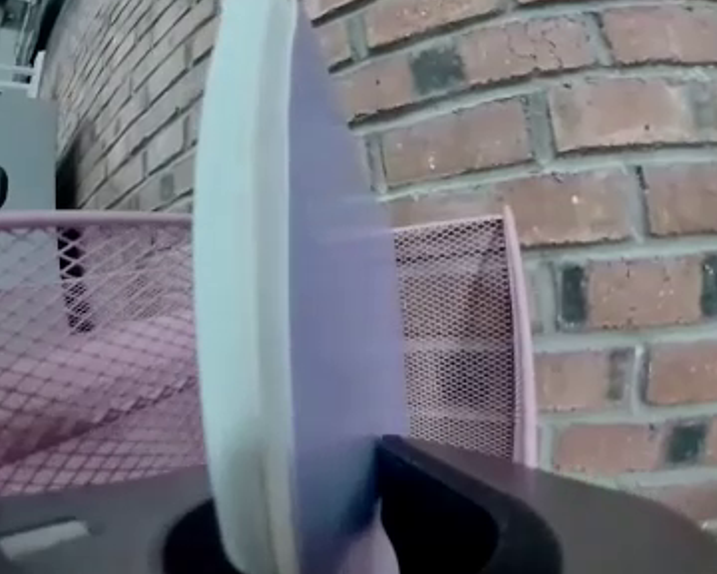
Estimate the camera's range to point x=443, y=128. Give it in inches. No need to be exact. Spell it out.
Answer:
Eight inches
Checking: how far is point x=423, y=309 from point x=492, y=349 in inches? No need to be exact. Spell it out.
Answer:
Two inches
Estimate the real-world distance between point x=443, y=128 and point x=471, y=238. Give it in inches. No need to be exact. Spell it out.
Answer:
Three inches
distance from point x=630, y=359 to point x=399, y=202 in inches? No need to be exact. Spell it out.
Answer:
Eight inches
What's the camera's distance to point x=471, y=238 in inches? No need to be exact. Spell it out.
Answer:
Eight inches
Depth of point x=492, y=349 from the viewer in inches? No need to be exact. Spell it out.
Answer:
Eight inches
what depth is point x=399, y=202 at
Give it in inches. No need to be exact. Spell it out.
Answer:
Nine inches
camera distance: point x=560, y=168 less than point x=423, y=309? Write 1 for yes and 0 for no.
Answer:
1
